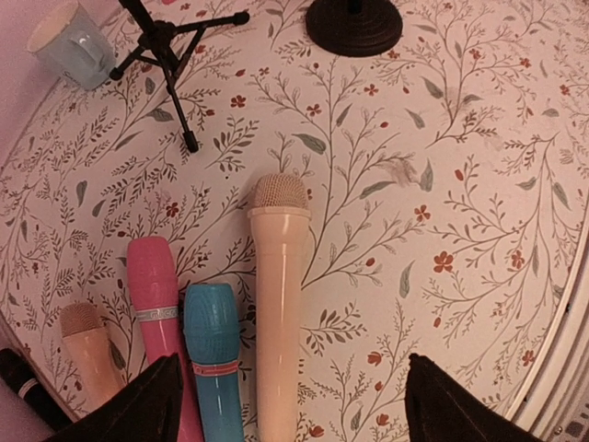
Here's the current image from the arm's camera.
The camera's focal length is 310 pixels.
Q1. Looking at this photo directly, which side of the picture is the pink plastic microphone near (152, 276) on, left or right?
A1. left

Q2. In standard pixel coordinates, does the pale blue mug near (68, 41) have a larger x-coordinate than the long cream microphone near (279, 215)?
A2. no

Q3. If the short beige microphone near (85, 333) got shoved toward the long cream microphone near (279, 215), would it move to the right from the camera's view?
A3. yes

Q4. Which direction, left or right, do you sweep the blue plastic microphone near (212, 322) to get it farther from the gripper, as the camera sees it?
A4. left

